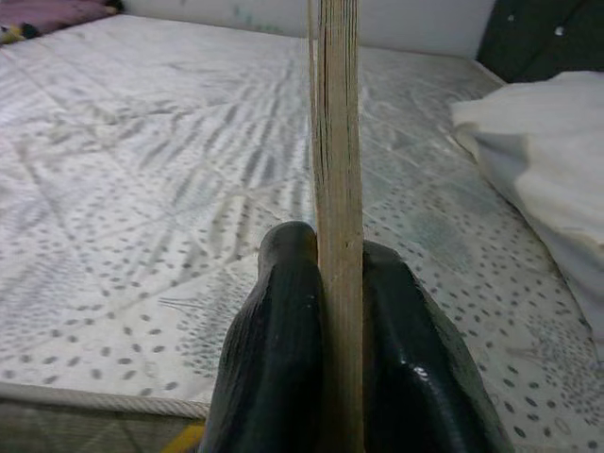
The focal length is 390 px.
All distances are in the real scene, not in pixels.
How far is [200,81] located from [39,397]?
72.1 centimetres

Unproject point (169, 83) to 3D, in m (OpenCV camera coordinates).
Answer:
(-0.279, -0.295, 0.805)

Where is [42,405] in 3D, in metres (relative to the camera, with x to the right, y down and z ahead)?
(-0.175, 0.123, 0.259)

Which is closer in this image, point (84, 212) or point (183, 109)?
point (84, 212)

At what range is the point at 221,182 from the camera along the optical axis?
0.505 m

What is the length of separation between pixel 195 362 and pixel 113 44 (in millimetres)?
1023

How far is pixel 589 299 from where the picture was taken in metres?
0.369

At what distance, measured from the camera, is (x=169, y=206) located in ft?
1.476

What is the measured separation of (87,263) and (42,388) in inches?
4.91

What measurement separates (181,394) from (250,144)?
41.9 centimetres

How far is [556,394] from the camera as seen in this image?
30.6 centimetres

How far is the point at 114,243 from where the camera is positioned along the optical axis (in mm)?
388

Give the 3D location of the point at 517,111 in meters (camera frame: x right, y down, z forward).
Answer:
(0.321, -0.167, 0.569)

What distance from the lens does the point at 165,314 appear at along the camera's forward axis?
1.059 feet

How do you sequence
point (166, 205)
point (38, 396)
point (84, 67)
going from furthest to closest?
point (84, 67) > point (166, 205) > point (38, 396)

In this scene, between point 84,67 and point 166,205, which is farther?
point 84,67

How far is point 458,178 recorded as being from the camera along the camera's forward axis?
0.608m

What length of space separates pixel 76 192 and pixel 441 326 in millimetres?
488

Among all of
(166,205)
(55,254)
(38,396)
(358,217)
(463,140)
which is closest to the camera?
(358,217)

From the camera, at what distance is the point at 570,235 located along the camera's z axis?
1.280 ft

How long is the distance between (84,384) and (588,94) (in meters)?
0.649

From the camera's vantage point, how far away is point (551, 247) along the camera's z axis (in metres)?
0.429

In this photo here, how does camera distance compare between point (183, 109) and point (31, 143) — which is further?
point (183, 109)
